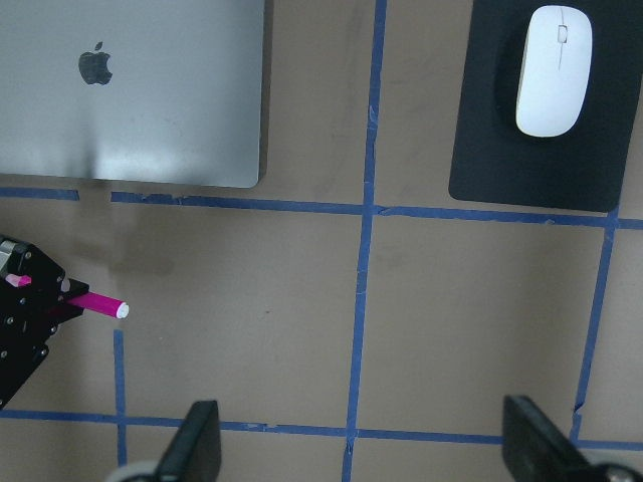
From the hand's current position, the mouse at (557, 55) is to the right.
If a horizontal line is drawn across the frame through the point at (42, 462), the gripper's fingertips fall above it.
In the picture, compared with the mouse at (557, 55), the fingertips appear lower.
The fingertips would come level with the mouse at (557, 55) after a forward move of 0.267 m.
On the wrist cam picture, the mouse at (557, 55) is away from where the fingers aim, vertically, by 0.190 m up.
